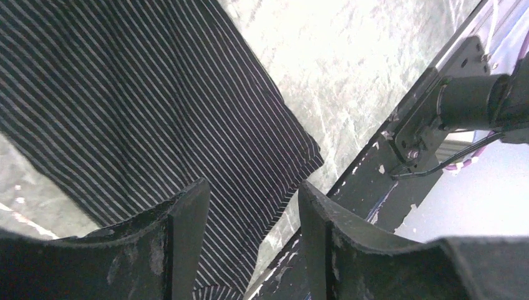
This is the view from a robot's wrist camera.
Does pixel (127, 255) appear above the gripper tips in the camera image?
no
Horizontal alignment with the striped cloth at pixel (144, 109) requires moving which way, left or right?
left
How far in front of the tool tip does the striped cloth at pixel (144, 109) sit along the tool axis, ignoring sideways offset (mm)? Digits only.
68
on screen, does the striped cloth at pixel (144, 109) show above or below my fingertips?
above
